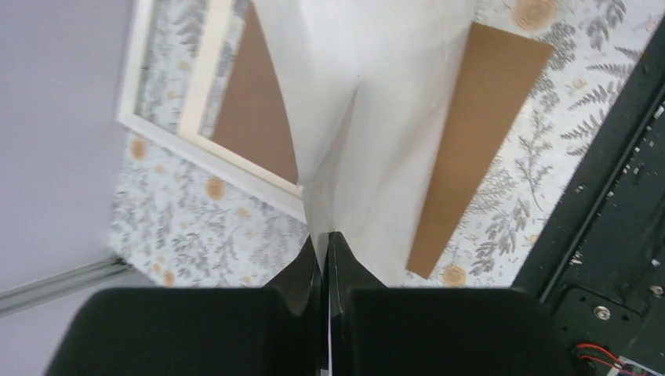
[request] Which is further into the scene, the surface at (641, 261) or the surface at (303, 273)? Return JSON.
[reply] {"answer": "surface at (641, 261)"}
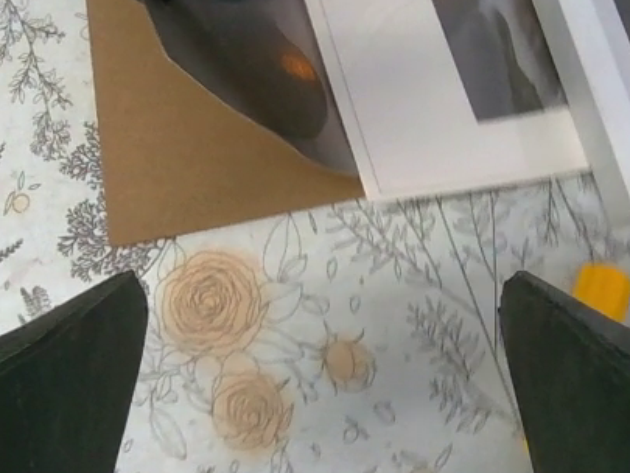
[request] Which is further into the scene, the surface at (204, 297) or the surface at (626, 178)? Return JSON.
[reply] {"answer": "surface at (204, 297)"}
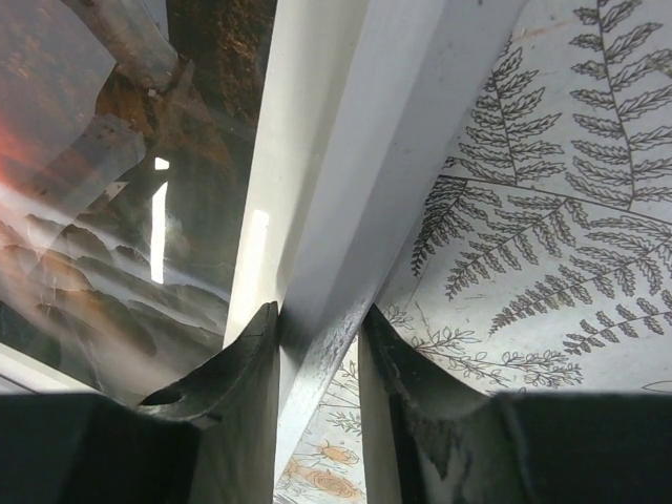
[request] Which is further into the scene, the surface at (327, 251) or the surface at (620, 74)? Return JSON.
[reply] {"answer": "surface at (327, 251)"}
